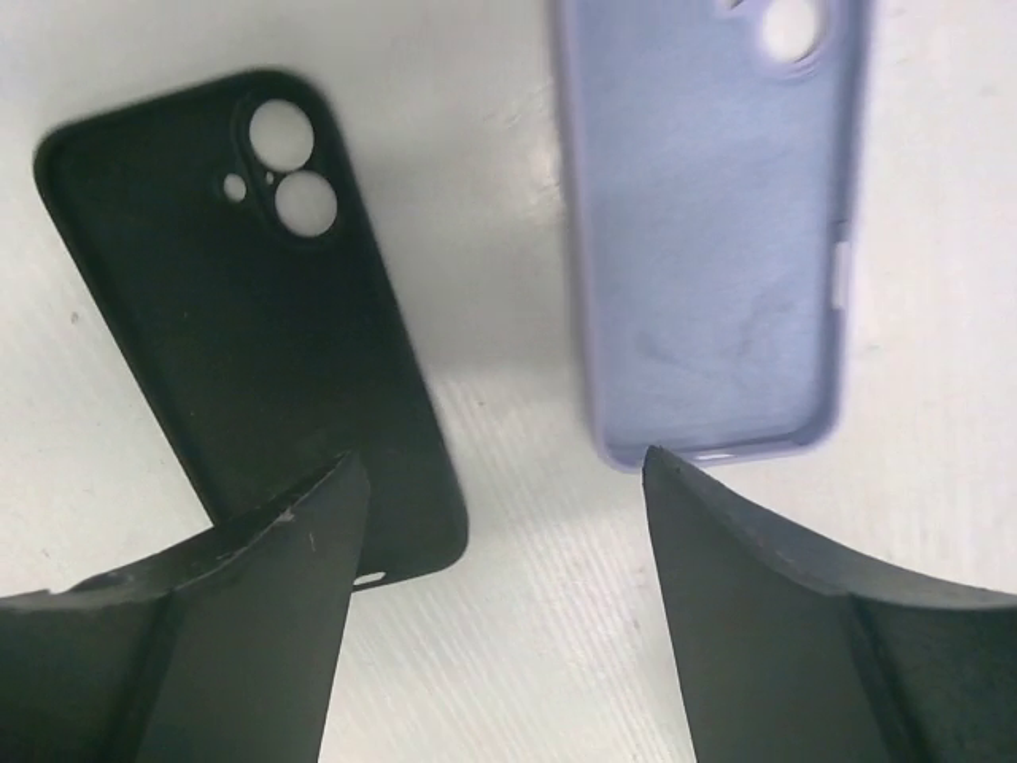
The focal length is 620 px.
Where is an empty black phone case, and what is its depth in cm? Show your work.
Pixel: (240, 304)
Endpoints: (139, 386), (395, 299)
Apparent size = √((395 - 139)² + (386 - 299)²) = 270 px
Actual size ≈ 8.1 cm
Distance = focal length × actual size / apparent size = 620 × 8.1 / 270 = 18.6 cm
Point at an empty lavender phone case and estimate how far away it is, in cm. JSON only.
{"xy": [715, 223], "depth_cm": 16.9}
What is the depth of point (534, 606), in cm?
22.1
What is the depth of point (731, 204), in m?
0.167
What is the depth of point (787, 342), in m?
0.182
